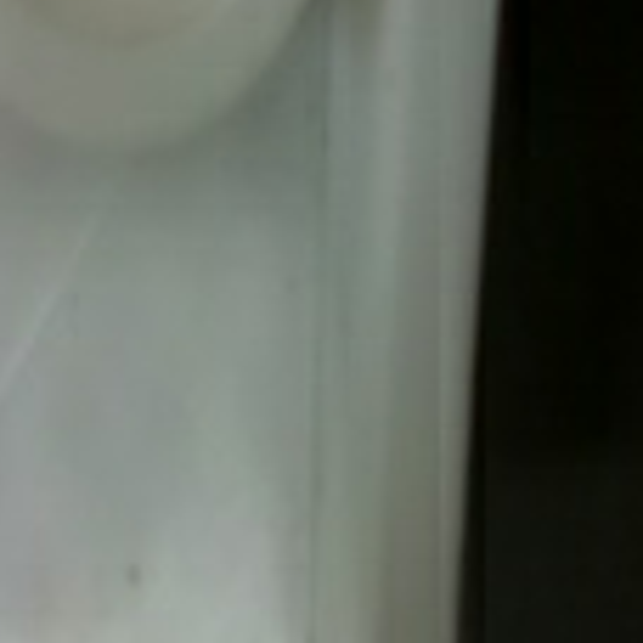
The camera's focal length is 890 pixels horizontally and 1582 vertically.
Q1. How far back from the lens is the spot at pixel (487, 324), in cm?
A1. 10.1

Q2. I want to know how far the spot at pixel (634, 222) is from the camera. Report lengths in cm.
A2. 10.1

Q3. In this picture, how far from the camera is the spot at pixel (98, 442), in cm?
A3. 9.6

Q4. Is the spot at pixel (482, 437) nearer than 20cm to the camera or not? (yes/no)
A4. yes

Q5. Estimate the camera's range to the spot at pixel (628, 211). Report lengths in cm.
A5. 10.1

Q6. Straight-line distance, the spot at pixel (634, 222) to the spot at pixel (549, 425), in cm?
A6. 1.5

